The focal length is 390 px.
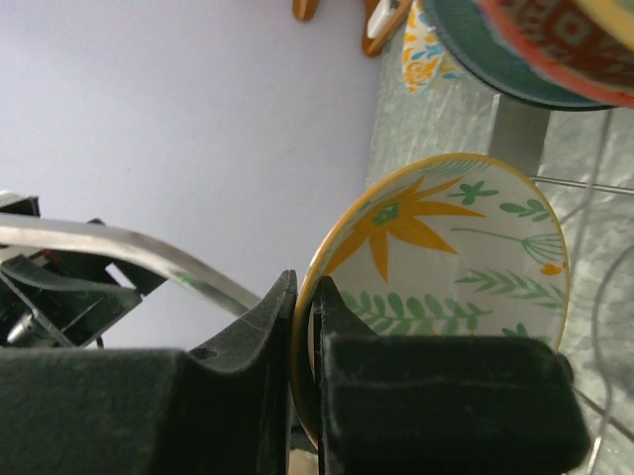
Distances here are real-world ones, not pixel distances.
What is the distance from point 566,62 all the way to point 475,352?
9.0 cm

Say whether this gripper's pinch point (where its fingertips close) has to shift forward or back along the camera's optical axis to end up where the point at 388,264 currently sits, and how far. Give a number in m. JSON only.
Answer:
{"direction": "forward", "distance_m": 0.024}

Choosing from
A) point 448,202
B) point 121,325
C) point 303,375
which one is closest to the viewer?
point 303,375

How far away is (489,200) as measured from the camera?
153mm

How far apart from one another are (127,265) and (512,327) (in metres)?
0.379

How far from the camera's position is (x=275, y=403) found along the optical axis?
0.085m

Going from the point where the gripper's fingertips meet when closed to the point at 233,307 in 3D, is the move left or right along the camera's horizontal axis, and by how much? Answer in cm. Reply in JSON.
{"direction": "left", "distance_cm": 4.2}

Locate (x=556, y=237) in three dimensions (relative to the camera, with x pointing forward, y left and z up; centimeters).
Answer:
(15.6, -9.3, -0.1)

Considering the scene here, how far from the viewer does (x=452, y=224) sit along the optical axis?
16.9 cm

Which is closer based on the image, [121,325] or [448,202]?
[448,202]

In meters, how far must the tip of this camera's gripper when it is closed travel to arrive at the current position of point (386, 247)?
0.039

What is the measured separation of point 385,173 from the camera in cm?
63.1

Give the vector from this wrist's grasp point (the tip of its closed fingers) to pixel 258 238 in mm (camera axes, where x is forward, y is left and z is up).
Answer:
(645, 132, 8)

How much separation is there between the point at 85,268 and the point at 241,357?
15.55 inches

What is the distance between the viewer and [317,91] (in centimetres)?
74.8

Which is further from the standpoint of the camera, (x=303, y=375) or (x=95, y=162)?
(x=95, y=162)

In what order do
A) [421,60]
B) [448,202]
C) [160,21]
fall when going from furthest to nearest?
[160,21] → [421,60] → [448,202]

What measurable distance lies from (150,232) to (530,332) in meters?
0.738

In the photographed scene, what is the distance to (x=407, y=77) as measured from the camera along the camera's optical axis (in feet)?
1.301

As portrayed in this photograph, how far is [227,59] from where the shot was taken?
71.7cm

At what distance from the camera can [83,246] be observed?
18.2cm

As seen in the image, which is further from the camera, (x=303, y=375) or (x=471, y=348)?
(x=303, y=375)

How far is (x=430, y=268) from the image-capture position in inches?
7.08

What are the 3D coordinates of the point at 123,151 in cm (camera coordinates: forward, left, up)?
(72.8, 37.9, 15.6)

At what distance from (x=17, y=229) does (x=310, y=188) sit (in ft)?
2.060

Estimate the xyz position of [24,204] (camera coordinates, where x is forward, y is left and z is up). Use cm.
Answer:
(37.4, 29.2, 3.0)

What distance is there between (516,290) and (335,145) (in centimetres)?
63.8
